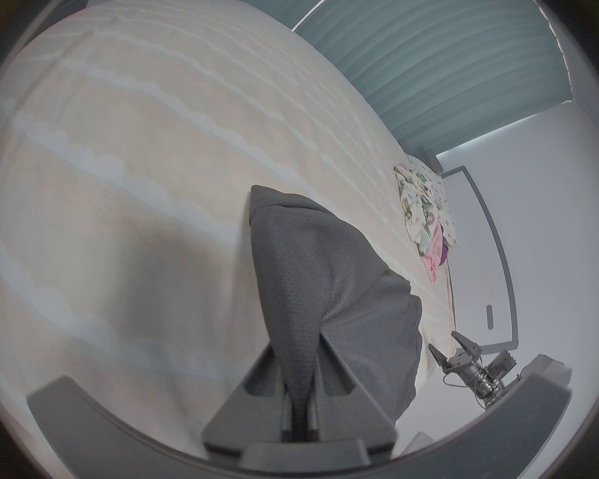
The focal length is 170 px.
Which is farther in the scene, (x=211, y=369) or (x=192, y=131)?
(x=192, y=131)

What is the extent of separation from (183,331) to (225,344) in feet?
0.075

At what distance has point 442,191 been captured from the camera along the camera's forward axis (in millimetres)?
1104

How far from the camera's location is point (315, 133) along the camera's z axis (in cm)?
21.4

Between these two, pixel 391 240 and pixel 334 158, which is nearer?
pixel 334 158

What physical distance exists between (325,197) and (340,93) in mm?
491

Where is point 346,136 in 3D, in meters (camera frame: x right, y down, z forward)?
(0.091, -0.201, 0.294)

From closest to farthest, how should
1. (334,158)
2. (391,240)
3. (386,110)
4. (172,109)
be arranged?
(172,109), (334,158), (391,240), (386,110)

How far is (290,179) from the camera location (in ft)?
0.490

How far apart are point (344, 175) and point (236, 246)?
19.2 centimetres

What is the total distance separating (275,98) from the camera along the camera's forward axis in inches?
7.01

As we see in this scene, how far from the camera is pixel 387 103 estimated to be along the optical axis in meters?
1.116

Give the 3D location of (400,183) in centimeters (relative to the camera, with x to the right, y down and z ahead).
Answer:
(32.9, -18.4, 48.9)

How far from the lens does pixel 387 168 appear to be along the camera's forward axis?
17.84 inches

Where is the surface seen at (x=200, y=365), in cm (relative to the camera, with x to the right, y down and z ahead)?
(-5.0, 6.3, 6.5)

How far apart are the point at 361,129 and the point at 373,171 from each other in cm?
16.6

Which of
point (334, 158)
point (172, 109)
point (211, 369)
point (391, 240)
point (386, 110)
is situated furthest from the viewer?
point (386, 110)

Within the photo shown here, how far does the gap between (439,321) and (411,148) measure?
1706 millimetres

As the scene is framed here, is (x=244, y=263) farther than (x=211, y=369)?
Yes

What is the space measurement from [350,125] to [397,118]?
142.9cm

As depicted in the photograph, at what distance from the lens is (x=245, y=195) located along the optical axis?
11.3cm

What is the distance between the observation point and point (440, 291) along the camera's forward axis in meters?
0.633

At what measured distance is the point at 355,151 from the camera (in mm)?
301
